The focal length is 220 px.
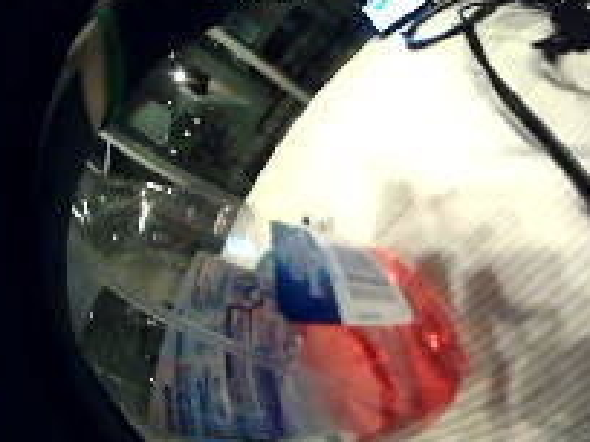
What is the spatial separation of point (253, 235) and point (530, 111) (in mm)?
167

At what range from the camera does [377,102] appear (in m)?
0.254

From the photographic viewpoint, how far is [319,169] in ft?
1.061

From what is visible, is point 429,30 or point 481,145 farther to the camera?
point 429,30

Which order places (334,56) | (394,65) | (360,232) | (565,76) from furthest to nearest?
(334,56)
(394,65)
(360,232)
(565,76)

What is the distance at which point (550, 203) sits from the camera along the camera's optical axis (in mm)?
57

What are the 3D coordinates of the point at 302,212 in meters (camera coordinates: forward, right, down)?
(0.315, 0.010, -0.012)

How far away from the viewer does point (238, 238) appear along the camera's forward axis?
9.0 cm

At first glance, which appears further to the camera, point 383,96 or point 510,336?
point 383,96

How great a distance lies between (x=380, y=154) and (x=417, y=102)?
0.070 metres

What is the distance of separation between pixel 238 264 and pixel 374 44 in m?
0.515

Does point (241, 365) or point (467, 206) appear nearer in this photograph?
point (241, 365)

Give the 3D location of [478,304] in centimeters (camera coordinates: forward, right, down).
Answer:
(8.2, 8.9, 4.8)

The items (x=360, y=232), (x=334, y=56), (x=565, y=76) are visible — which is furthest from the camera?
(x=334, y=56)

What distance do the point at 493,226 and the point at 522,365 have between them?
7.7cm

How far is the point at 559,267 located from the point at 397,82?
0.277 metres

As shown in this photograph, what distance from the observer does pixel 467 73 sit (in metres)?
0.130

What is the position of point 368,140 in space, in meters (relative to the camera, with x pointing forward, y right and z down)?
(0.236, 0.081, -0.095)

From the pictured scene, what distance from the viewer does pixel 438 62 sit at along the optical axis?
17.1 cm

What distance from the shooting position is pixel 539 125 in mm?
60

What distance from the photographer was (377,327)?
0.073 metres

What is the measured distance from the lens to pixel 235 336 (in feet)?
0.193

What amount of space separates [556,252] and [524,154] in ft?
0.210
